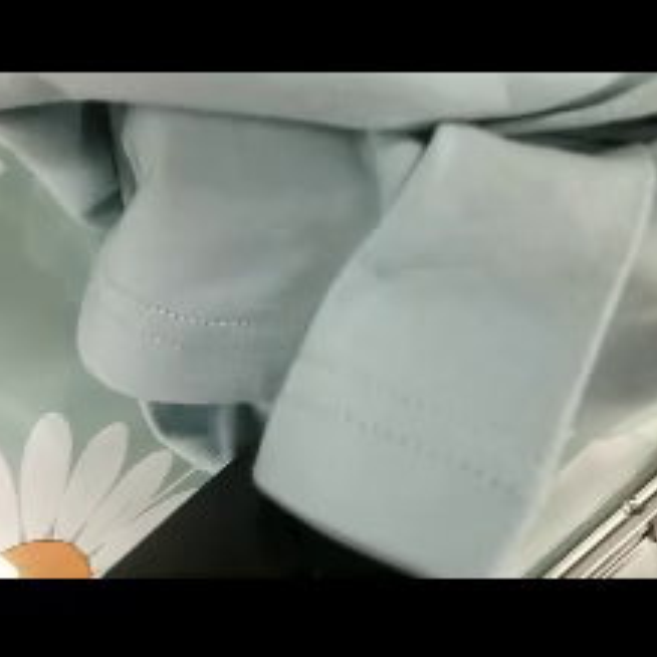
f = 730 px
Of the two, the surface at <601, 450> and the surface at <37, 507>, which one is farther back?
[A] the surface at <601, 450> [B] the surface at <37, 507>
A
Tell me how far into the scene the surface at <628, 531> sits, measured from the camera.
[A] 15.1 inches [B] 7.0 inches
A
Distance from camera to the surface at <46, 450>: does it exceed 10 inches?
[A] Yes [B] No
B
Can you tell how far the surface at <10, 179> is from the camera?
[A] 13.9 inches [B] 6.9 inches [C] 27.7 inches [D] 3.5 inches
B
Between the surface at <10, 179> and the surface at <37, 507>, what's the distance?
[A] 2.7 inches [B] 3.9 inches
B
